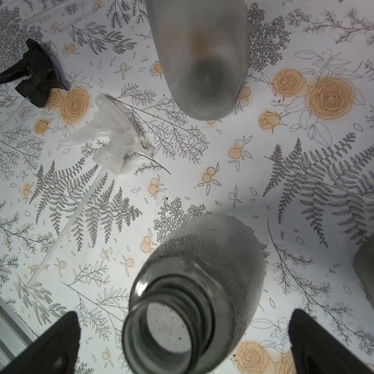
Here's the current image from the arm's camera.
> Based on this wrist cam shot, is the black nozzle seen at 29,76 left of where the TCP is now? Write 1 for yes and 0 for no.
1
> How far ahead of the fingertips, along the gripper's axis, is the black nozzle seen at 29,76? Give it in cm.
about 27.5 cm
